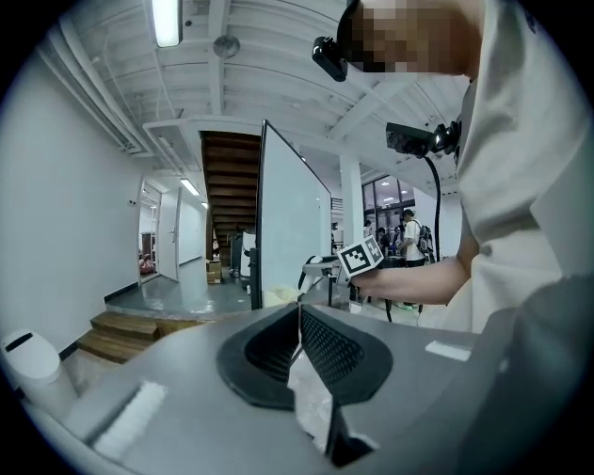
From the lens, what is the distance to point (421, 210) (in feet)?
14.519

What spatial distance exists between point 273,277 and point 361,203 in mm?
1994

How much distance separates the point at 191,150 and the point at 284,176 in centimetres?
237.2

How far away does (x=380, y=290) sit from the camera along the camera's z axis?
0.296 m

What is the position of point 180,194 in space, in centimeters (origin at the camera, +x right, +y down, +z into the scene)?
(-249.0, -91.7, 245.8)

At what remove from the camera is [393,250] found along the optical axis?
2.443 metres

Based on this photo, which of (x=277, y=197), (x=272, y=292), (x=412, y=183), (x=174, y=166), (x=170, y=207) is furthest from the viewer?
(x=412, y=183)

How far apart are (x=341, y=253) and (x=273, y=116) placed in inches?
84.49

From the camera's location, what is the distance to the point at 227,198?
9.245 ft

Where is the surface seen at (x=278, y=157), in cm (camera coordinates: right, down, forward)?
(-9.1, -38.5, 62.5)

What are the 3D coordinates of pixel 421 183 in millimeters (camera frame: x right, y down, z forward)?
(3605, -1551, 3183)

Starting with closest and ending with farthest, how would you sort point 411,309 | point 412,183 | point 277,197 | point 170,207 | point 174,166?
point 277,197
point 411,309
point 174,166
point 170,207
point 412,183

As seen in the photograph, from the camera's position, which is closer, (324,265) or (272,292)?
(324,265)

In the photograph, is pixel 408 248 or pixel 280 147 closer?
pixel 280 147

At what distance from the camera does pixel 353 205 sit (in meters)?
2.037

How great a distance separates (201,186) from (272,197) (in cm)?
429.3

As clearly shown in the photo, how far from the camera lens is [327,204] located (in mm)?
1420

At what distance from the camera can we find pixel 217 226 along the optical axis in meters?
3.208

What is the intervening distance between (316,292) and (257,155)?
2.517m

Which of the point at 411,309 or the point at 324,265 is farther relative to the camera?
the point at 411,309

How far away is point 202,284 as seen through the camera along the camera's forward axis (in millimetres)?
2417

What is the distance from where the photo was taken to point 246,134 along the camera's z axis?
6.051ft

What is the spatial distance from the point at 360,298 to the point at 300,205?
64.6 centimetres
